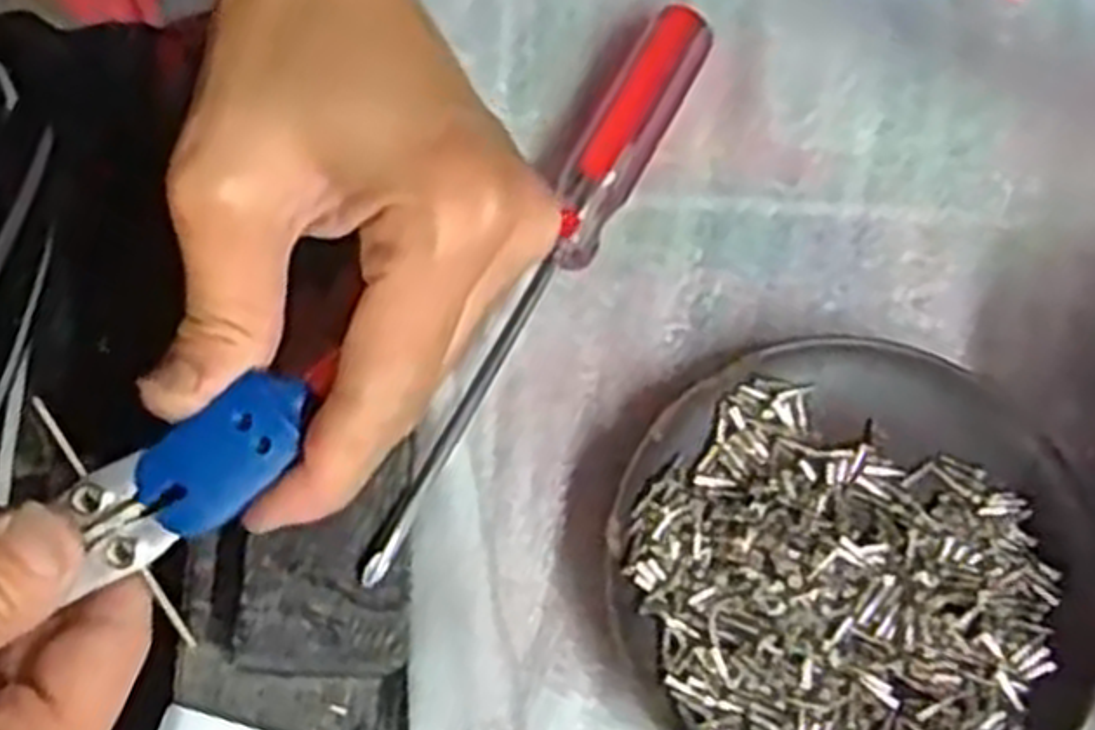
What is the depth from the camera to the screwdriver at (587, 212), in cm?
33.3
